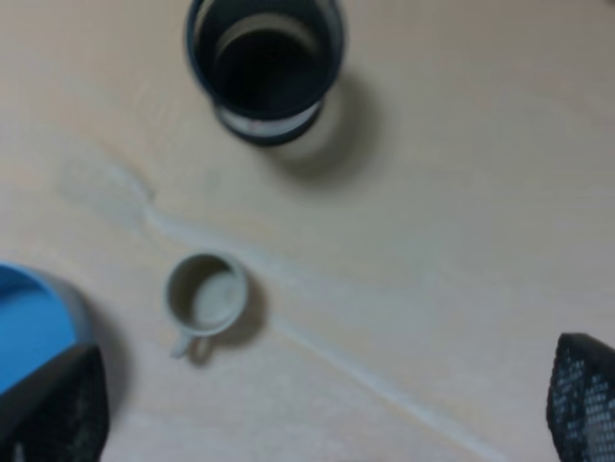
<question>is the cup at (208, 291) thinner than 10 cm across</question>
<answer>Yes</answer>
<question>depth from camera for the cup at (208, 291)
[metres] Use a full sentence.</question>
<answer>Relative to the camera, the cup at (208, 291) sits at a depth of 0.417 m.</answer>
